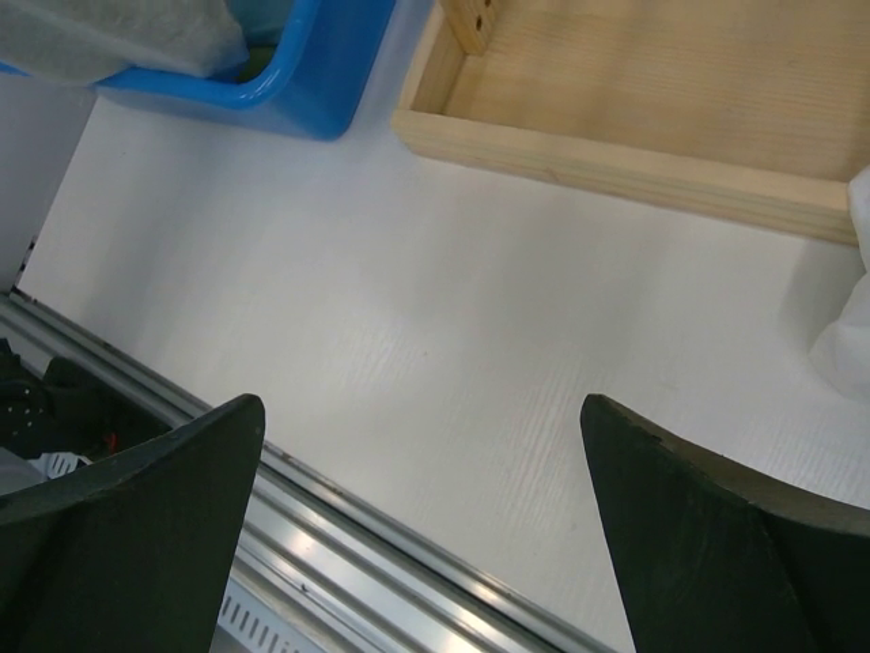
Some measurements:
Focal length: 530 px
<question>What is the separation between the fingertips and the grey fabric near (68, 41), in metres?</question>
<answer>~0.433 m</answer>
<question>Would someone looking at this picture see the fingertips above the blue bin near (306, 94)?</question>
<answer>no</answer>
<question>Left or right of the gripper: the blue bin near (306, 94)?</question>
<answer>left</answer>
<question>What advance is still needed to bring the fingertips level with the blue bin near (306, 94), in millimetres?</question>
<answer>~328 mm</answer>
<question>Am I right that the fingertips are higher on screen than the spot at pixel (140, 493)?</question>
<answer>yes</answer>
